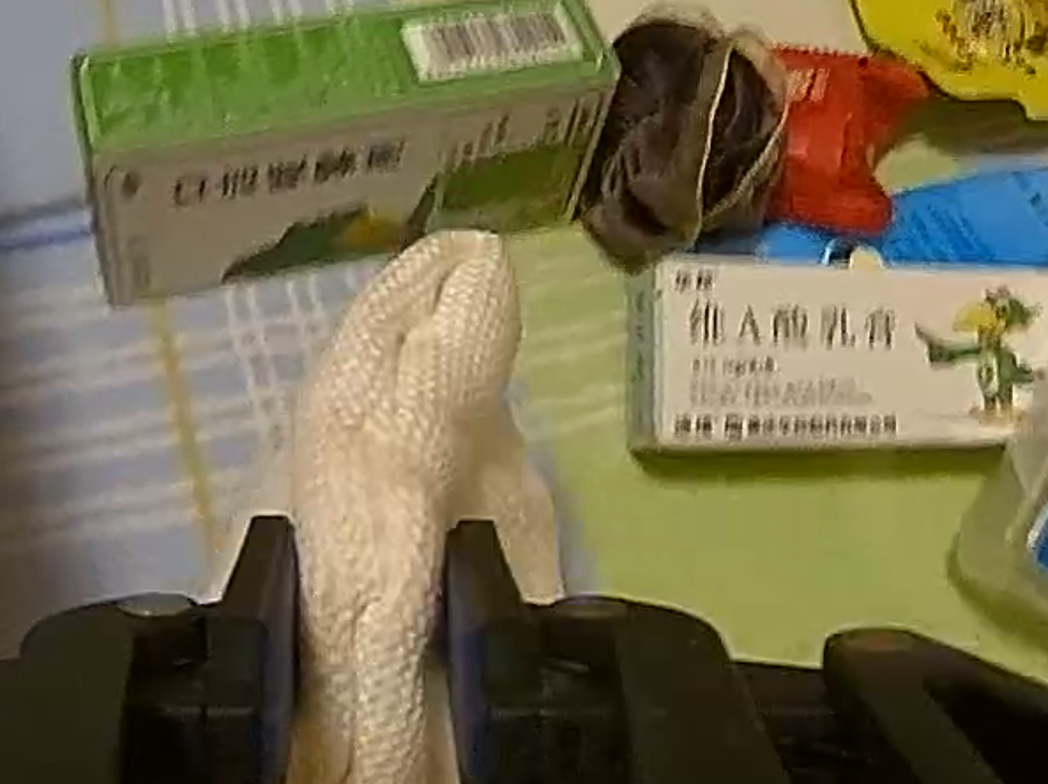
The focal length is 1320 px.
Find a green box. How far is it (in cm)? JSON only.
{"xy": [320, 140], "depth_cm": 26.2}
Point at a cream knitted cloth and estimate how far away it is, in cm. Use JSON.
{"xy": [409, 444], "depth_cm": 13.9}
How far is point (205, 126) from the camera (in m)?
0.254
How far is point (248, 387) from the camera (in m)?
0.280
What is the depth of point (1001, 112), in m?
0.353
